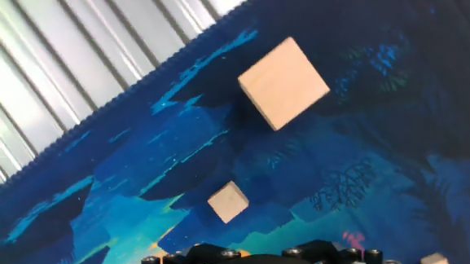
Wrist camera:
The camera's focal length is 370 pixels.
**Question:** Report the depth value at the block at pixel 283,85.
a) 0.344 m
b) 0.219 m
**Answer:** a

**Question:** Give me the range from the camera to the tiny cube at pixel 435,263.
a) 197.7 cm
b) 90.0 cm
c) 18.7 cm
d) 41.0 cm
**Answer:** d

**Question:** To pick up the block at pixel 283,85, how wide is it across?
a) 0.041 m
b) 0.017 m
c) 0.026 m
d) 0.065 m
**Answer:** d

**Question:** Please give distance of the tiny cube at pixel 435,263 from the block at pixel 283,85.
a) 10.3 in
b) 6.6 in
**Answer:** a

